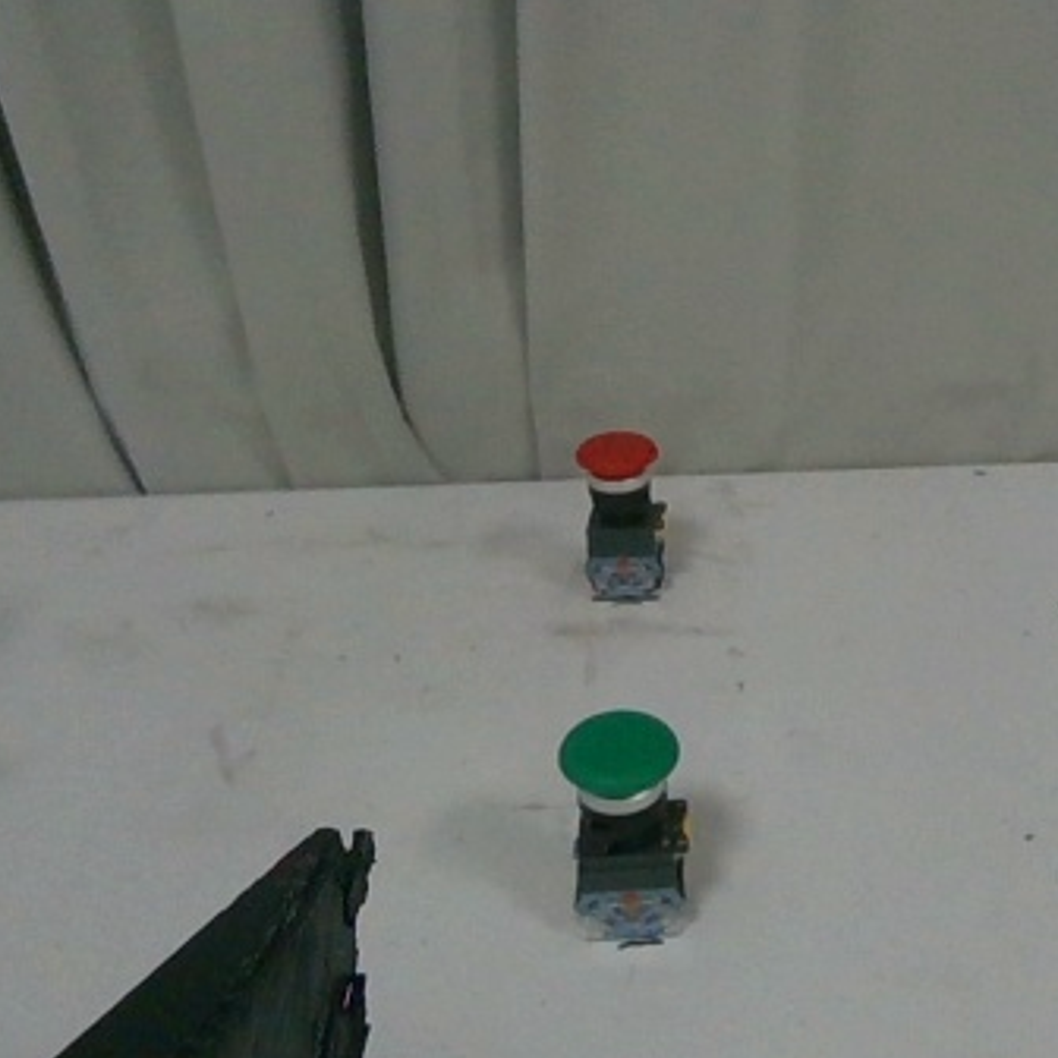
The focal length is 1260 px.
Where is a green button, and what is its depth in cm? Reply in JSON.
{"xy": [615, 757], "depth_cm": 40.4}
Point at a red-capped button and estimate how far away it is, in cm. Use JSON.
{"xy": [609, 458], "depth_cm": 58.2}
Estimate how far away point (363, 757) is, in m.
0.519
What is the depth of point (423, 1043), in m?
0.398
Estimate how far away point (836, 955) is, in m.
0.424
